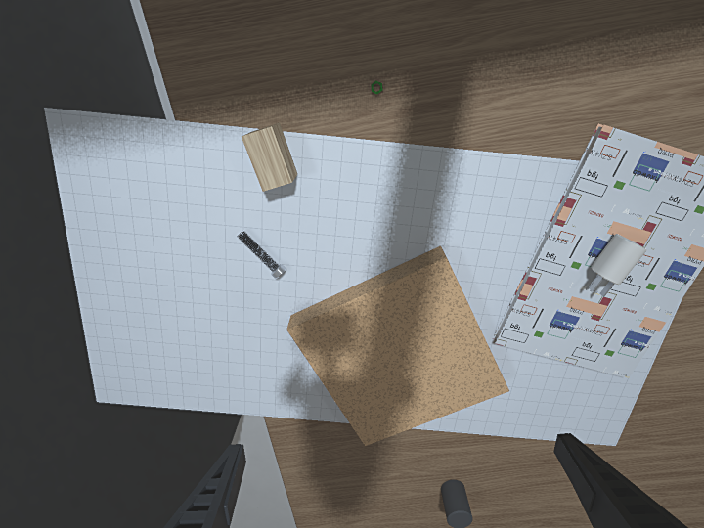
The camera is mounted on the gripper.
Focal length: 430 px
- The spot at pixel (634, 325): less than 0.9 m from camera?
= yes
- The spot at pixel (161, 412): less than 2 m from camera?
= yes
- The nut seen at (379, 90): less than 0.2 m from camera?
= no
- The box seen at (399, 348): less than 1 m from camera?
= yes
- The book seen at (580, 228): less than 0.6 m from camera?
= yes
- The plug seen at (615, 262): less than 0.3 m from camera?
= no
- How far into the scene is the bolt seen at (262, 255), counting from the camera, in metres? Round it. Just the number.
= 0.42
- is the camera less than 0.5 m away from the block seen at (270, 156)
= yes
